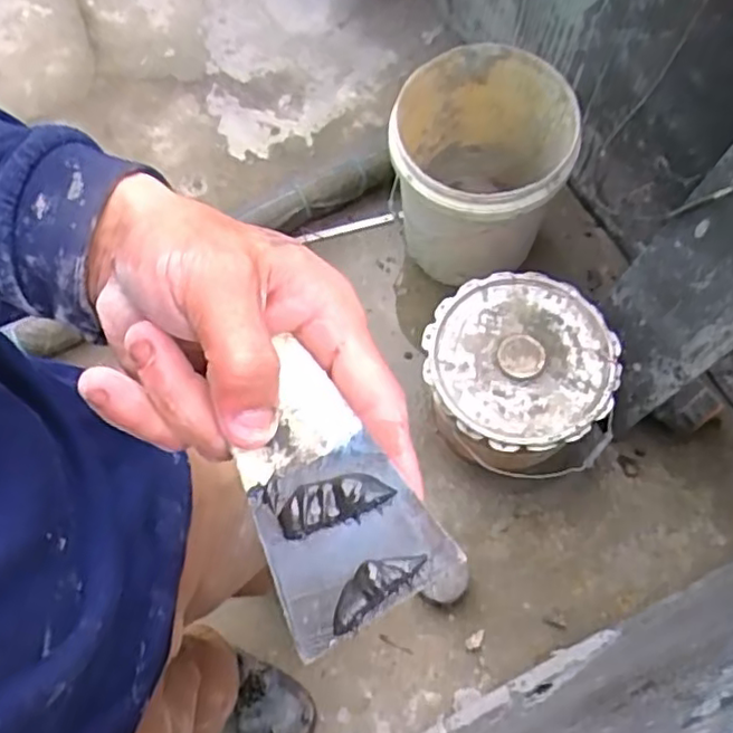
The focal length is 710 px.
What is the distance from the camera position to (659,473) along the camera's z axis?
48.76 inches

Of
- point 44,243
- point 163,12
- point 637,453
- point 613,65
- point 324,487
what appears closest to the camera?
point 324,487

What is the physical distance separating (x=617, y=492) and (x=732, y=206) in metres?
0.56

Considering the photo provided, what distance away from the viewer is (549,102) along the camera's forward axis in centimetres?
111.7

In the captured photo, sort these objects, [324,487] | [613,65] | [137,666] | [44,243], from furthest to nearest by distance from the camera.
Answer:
[613,65] → [137,666] → [44,243] → [324,487]

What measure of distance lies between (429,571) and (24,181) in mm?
215

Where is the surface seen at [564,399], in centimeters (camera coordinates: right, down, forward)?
(30.6, 5.1, 109.4)

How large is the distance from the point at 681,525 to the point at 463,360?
48.4 cm

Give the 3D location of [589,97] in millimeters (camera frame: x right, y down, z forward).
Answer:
(383, -462, 1220)

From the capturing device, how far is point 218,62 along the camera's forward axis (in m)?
1.76

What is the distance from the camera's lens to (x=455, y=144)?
1.35 m

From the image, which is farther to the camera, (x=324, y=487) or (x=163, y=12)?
(x=163, y=12)

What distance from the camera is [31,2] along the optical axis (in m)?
1.84

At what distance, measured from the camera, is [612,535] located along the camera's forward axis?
1229mm

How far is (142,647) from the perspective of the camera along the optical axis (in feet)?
1.49

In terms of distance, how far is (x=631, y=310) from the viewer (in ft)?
3.60

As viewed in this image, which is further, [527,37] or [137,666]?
[527,37]

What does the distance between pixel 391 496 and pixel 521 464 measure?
99.5 centimetres

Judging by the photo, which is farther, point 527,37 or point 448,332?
point 527,37

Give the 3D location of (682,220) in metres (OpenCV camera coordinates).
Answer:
(0.417, -0.192, 0.936)

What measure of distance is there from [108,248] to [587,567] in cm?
113.3

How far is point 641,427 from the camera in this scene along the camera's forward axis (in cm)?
123.5

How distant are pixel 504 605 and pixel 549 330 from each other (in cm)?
46.9
